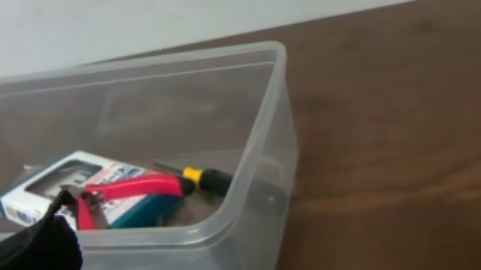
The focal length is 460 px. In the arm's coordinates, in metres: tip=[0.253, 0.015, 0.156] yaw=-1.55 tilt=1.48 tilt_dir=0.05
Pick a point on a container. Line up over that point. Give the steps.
Container: pixel (256, 159)
Where the gripper would land: below the image
Offset right in the image ≈ -0.039 m
Offset up in the image ≈ 0.128 m
Image right, in the arm's axes = (cos(yaw), sin(yaw)) = (cos(-1.55), sin(-1.55)) = (0.021, -1.000)
Image up, in the arm's axes = (-sin(yaw), cos(yaw)) = (1.000, 0.021)
Move = offset right × image right + offset up × image up = -0.039 × (0.021, -1.000) + 0.128 × (1.000, 0.021) = (0.127, 0.042) m
Target = tip + move = (0.253, 0.015) + (0.127, 0.042) = (0.380, 0.057) m
Length of the move = √(0.127² + 0.042²) = 0.134 m
Already lined up (within 0.02 m)? 0.134 ≥ 0.02, so no
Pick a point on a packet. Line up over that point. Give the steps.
Packet: pixel (72, 180)
Where the gripper would land: below the image
Offset right in the image ≈ -0.219 m
Offset up in the image ≈ 0.217 m
Image right, in the arm's axes = (cos(yaw), sin(yaw)) = (cos(-1.55), sin(-1.55)) = (0.021, -1.000)
Image up, in the arm's axes = (-sin(yaw), cos(yaw)) = (1.000, 0.021)
Move = offset right × image right + offset up × image up = -0.219 × (0.021, -1.000) + 0.217 × (1.000, 0.021) = (0.212, 0.224) m
Target = tip + move = (0.253, 0.015) + (0.212, 0.224) = (0.465, 0.239) m
Length of the move = √(0.212² + 0.224²) = 0.308 m
Already lined up (within 0.02 m)? 0.308 ≥ 0.02, so no
